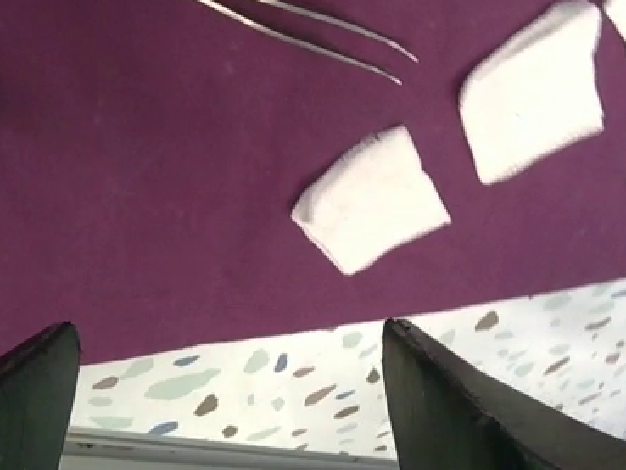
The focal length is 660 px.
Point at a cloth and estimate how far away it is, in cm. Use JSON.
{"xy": [530, 100], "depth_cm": 22.8}
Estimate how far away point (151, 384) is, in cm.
29.4
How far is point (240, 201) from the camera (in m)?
0.221
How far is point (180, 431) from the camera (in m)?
0.339
